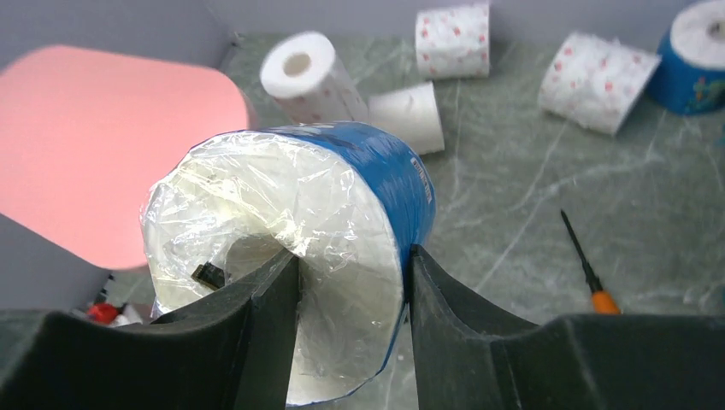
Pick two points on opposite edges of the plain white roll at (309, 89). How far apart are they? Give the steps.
Physical size: about 10.0 cm
Endpoints: (279, 106), (345, 70)
Apparent size = sqrt((345 - 279)^2 + (106 - 70)^2) = 75 px
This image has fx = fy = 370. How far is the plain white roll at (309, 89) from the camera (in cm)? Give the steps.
Distance = focal length * physical size / apparent size = 370 * 10.0 / 75 = 49.3 cm
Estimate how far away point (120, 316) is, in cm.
35.9
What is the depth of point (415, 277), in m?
0.115
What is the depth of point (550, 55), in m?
0.632
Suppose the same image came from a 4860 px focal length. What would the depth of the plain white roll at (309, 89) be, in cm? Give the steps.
Distance = focal length * physical size / apparent size = 4860 * 10.0 / 75 = 648.0 cm
